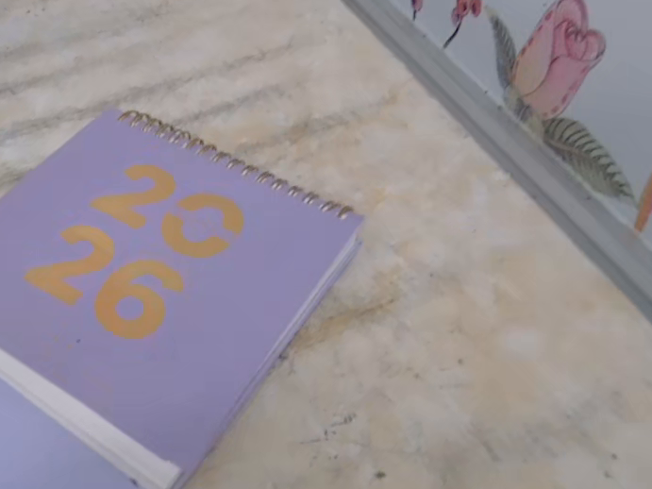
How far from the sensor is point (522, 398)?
24.7 cm

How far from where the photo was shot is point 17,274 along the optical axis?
26.0cm

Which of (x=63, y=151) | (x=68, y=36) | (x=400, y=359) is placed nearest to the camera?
(x=400, y=359)

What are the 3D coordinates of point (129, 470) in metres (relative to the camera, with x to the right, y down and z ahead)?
(-0.071, 0.075, 0.212)

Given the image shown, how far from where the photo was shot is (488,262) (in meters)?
0.29

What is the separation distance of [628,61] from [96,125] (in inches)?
10.65

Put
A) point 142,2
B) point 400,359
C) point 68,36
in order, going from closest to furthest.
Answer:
point 400,359
point 68,36
point 142,2

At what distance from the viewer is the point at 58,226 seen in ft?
0.91

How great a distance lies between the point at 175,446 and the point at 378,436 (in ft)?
0.25

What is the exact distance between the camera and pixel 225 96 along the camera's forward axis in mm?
370

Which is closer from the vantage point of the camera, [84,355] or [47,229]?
[84,355]

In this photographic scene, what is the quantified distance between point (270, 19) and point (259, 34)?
0.02m

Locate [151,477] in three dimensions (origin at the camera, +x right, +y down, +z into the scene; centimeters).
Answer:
(-6.2, 7.6, 20.8)

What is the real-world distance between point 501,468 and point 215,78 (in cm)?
26.0

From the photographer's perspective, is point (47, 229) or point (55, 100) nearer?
point (47, 229)

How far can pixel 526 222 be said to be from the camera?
12.18 inches

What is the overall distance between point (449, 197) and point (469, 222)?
17 millimetres

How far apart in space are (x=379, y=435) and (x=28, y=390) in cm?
13.5

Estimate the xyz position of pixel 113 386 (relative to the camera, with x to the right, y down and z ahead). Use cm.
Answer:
(-8.1, 5.0, 22.7)

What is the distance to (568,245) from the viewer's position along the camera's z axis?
0.30m

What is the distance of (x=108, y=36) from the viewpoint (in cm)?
40.9

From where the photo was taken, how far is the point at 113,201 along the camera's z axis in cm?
28.9

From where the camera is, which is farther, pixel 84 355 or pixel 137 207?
pixel 137 207
